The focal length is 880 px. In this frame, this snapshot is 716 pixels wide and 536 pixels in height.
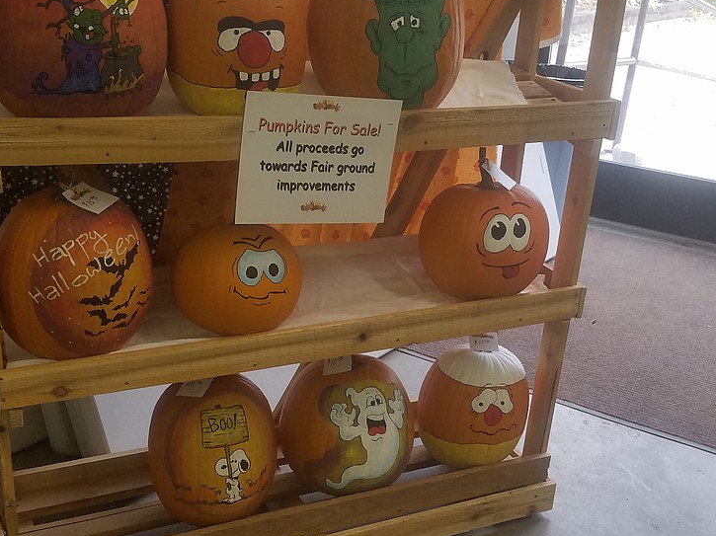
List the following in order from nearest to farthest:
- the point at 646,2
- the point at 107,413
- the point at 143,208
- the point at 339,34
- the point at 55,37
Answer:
1. the point at 55,37
2. the point at 339,34
3. the point at 143,208
4. the point at 107,413
5. the point at 646,2

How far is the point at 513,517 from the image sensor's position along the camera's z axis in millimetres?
1964

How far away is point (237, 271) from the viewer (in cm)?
147

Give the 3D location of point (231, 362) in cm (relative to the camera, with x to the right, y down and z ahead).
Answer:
(-22, 16, 150)

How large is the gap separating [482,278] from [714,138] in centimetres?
261

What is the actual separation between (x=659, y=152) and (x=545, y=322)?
2.49 meters

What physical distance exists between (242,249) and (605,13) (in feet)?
2.65

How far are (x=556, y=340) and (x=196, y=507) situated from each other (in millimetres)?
836

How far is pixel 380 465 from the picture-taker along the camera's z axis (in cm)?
177

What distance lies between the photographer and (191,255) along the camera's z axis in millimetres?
1498

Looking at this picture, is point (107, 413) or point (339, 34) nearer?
point (339, 34)

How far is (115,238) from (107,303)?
0.34 ft

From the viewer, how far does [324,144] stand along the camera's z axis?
57.4 inches

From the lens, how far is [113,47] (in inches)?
49.2

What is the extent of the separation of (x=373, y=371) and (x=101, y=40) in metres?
0.85

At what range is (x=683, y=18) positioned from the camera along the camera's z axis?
3880 mm

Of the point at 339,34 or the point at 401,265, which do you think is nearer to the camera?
the point at 339,34

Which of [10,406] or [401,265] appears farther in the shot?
[401,265]

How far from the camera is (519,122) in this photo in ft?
5.26

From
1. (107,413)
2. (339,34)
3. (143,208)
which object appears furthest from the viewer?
(107,413)

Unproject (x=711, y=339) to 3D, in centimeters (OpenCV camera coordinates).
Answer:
(117, 24, 295)

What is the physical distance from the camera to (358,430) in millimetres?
1728

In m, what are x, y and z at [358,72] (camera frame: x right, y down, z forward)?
(0.00, -0.32, 1.44)
